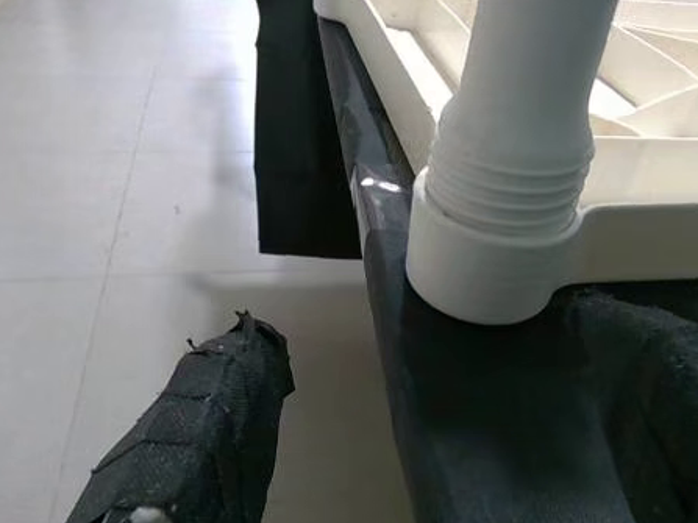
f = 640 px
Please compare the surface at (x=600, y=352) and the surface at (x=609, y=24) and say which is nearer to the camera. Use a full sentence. For the surface at (x=600, y=352) versus the surface at (x=609, y=24), closer to the camera is the surface at (x=600, y=352).
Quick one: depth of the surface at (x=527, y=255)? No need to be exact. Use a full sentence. The surface at (x=527, y=255) is at a depth of 19 cm.
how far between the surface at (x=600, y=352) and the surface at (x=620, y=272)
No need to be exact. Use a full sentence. A string stretched from the surface at (x=600, y=352) to the surface at (x=620, y=272) would measure 13 cm.
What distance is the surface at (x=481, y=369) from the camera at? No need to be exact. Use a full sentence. From the look of it, the surface at (x=481, y=369) is 19 cm from the camera.
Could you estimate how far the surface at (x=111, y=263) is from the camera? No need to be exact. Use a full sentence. From the viewpoint of this photo, the surface at (x=111, y=263) is 121 cm away.
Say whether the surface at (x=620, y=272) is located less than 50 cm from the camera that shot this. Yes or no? Yes
